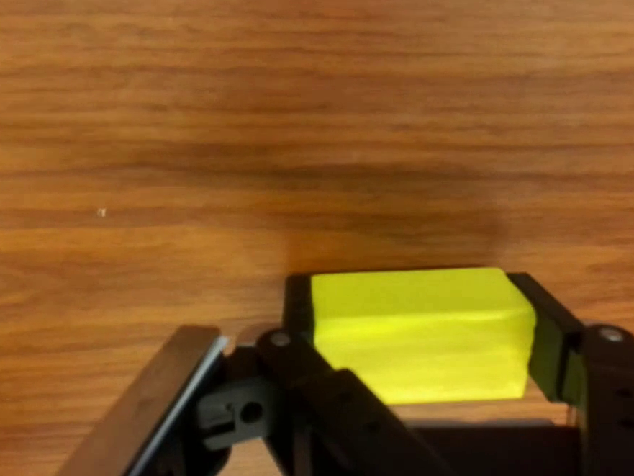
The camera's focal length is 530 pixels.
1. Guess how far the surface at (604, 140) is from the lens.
16.0 centimeters
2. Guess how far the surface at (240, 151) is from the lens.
15.7 centimeters
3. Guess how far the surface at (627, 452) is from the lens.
7.6 centimeters
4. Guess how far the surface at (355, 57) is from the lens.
14.8 centimeters
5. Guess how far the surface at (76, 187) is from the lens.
15.9 centimeters
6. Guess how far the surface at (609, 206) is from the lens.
16.9 centimeters
